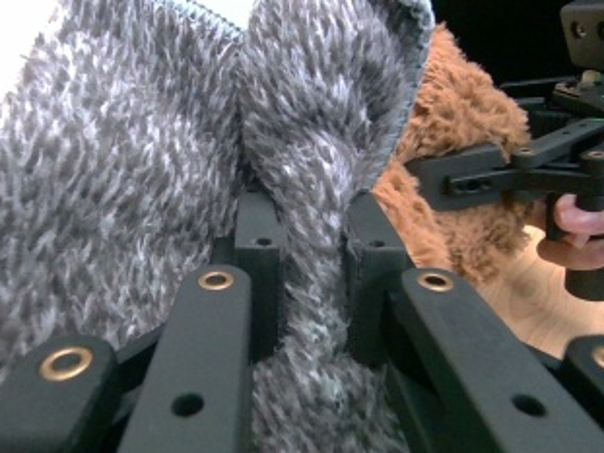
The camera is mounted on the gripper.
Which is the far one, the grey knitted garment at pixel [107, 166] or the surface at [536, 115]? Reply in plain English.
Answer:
The surface at [536, 115] is more distant.
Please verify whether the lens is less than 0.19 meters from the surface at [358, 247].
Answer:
yes
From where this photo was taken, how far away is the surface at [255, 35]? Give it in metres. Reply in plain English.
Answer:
I'd estimate 0.099 meters.
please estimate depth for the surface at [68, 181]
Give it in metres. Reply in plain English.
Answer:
The camera is 0.107 meters from the surface at [68, 181].
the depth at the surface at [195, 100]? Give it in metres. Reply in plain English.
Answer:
The camera is 0.129 meters from the surface at [195, 100].
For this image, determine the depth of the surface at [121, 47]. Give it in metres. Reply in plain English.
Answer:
That's 0.110 meters.
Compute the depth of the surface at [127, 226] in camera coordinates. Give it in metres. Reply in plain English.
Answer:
I'd say 0.117 meters.
